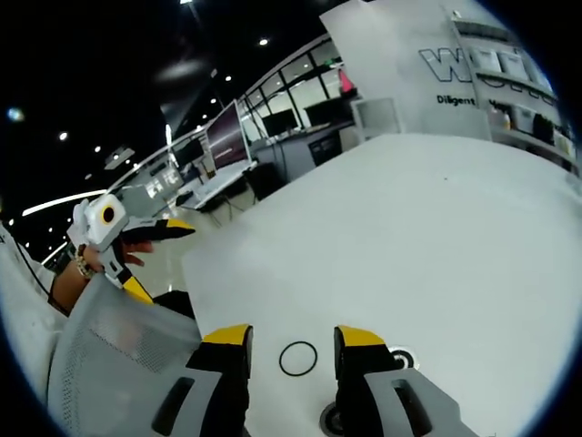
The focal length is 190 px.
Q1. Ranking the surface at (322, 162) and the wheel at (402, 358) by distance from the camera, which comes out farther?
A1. the surface at (322, 162)

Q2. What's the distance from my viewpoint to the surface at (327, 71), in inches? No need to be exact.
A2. approximately 100 inches

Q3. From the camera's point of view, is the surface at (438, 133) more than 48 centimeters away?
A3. yes

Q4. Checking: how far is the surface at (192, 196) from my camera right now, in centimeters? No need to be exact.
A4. approximately 68 centimeters

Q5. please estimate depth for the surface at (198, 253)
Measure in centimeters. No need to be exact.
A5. approximately 48 centimeters

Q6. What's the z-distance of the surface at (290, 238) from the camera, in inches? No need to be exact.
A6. approximately 15 inches

